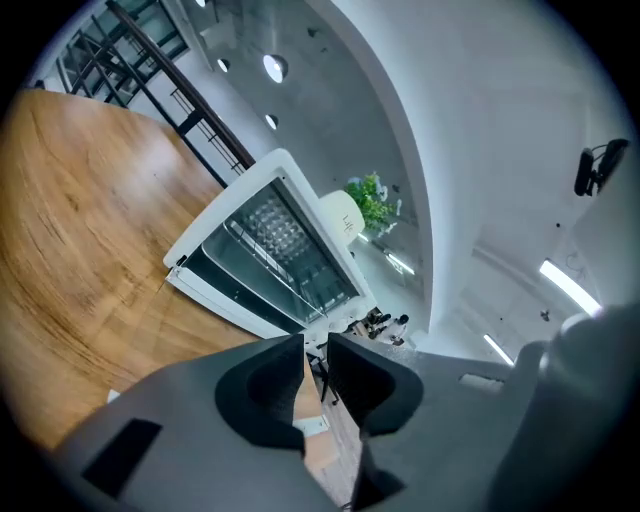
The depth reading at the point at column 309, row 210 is 216 mm.
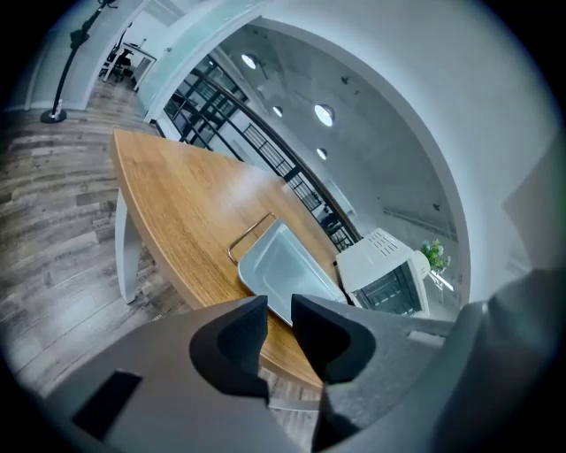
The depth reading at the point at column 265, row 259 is 203 mm.
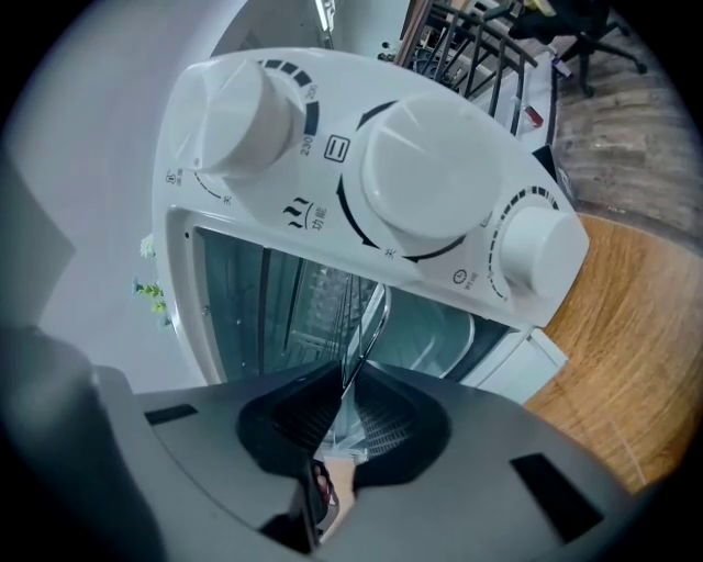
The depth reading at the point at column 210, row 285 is 86 mm.
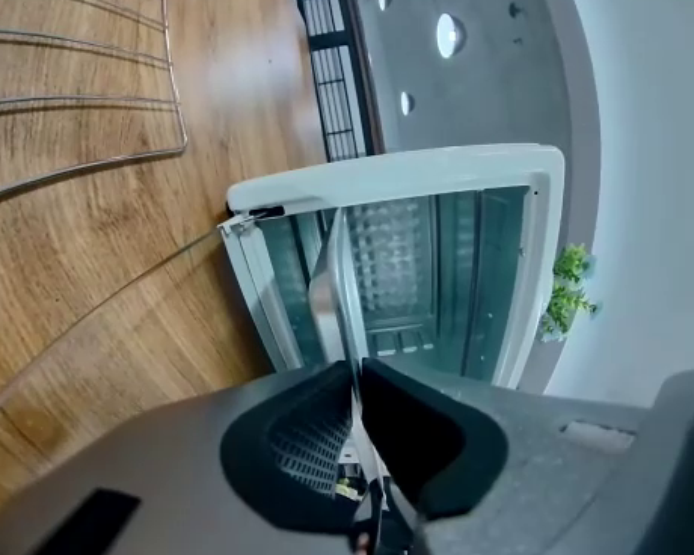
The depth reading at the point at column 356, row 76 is 713 mm.
